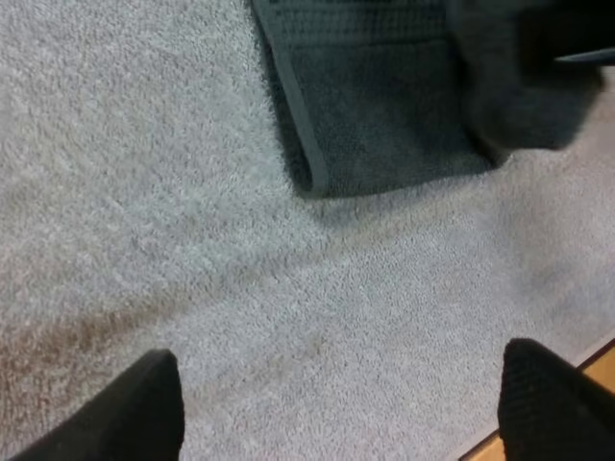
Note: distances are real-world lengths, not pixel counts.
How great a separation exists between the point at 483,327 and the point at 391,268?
78mm

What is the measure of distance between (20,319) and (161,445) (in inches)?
6.69

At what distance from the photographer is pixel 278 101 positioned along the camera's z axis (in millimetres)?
302

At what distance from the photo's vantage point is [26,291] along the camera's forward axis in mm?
234

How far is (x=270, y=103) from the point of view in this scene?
300mm

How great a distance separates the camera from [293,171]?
30.2cm

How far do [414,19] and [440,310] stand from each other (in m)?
0.166

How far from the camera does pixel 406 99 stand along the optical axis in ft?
1.063

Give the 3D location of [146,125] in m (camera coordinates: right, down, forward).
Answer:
(-0.078, -0.052, 0.266)

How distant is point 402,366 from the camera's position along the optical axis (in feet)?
1.067

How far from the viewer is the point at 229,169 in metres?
0.284

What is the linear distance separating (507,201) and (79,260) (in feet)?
0.860

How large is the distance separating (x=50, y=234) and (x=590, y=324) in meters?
0.350

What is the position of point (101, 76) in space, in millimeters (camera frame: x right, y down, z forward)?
(-96, -72, 259)

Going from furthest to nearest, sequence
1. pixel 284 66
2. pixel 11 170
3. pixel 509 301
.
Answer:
1. pixel 509 301
2. pixel 284 66
3. pixel 11 170

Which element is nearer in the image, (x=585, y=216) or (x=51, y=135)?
(x=51, y=135)

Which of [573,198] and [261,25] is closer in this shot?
[261,25]

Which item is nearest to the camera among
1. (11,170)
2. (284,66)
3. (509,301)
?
(11,170)

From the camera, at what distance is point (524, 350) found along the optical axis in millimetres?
95

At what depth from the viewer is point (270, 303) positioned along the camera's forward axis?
0.944ft

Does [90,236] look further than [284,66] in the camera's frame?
No

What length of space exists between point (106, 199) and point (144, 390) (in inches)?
7.33

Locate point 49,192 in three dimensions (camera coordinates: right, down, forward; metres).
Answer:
(-0.111, -0.020, 0.243)
